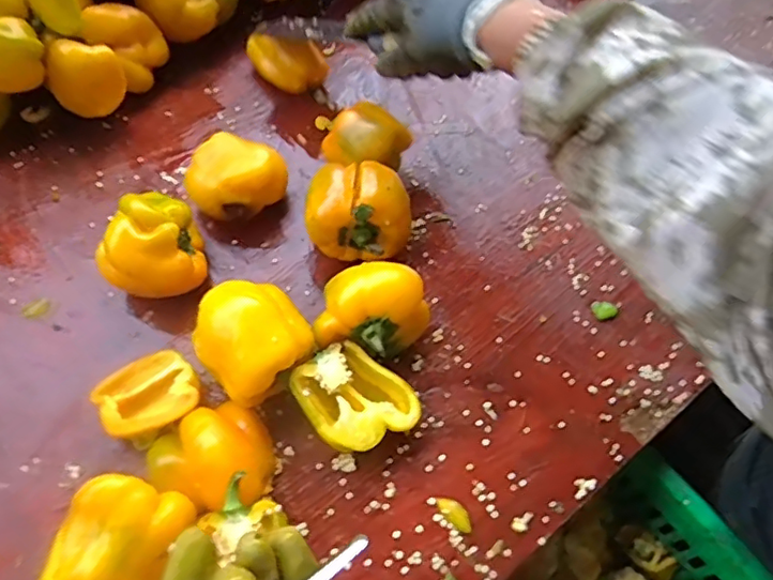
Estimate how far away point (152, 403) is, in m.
0.422
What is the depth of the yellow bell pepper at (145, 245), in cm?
46.7
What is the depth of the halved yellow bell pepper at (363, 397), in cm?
43.5
